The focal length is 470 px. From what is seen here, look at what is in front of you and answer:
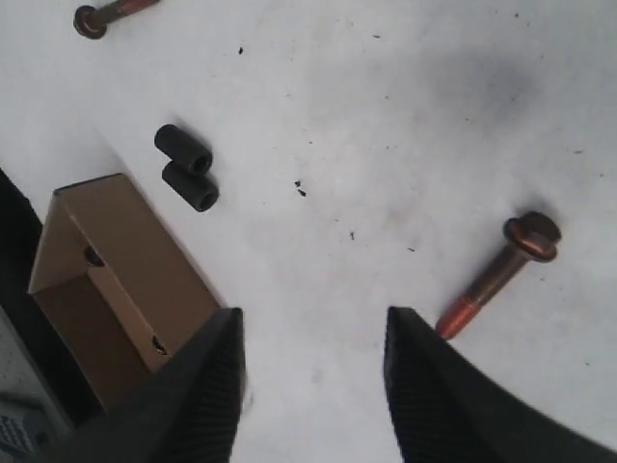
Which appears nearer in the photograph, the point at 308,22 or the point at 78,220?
the point at 308,22

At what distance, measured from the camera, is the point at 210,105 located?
27.2cm

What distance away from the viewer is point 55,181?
42.5 cm

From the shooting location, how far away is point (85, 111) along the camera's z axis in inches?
14.02

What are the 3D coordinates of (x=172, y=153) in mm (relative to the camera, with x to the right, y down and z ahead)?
(-81, -34, 282)

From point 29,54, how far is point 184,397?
1.294 feet

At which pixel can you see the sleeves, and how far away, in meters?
(186, 166), 0.277 meters

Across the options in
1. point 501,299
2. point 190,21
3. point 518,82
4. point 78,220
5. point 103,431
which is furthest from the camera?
point 78,220

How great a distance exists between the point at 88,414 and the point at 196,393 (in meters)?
0.452

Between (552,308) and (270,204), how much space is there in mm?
147

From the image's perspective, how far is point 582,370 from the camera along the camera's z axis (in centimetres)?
18.8

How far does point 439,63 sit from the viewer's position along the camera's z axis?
7.30 inches

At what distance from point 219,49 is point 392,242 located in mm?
136

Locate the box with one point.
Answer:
[106,280]

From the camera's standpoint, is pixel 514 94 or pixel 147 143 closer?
pixel 514 94

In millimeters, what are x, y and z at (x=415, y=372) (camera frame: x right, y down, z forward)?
(20, 31, 91)

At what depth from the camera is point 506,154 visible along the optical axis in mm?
181

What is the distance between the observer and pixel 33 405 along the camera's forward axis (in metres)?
0.481

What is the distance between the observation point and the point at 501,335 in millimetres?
205
